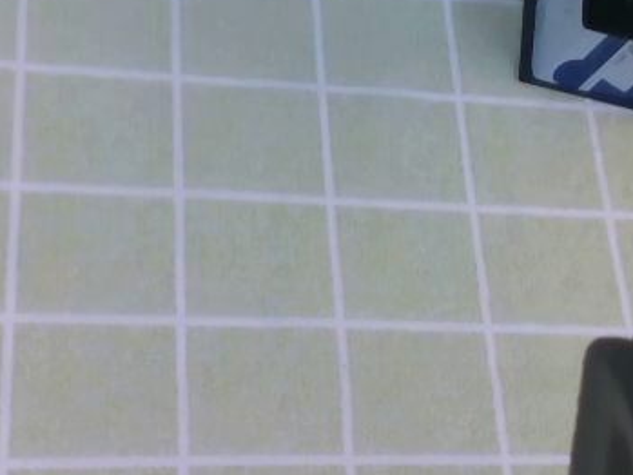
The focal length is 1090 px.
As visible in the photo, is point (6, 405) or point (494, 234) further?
point (494, 234)

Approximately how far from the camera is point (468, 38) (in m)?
0.381

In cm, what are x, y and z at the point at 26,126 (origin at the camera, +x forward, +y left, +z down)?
(32.5, 8.8, -3.4)

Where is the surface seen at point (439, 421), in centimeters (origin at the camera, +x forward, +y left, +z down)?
(32.9, -3.6, 5.4)

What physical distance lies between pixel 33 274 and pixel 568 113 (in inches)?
7.46

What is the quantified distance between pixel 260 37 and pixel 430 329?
0.110 metres

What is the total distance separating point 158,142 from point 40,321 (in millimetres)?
67

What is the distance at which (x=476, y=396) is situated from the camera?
1.098 ft

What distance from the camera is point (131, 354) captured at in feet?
1.018

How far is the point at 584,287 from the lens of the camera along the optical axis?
14.12 inches

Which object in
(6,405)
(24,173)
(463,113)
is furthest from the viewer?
(463,113)

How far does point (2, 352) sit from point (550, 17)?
208mm

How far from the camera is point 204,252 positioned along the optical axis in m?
0.327

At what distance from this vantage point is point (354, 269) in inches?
13.33

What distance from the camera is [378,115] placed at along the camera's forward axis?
36.1 centimetres

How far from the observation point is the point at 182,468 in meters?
0.303

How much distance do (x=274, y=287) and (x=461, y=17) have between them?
0.408ft

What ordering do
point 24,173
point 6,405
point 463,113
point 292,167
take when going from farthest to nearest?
1. point 463,113
2. point 292,167
3. point 24,173
4. point 6,405

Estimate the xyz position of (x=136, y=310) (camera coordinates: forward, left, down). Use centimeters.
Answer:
(31.5, 5.2, 2.1)

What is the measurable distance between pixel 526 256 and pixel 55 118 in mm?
155

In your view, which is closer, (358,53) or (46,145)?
(46,145)

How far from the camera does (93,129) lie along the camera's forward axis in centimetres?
33.1
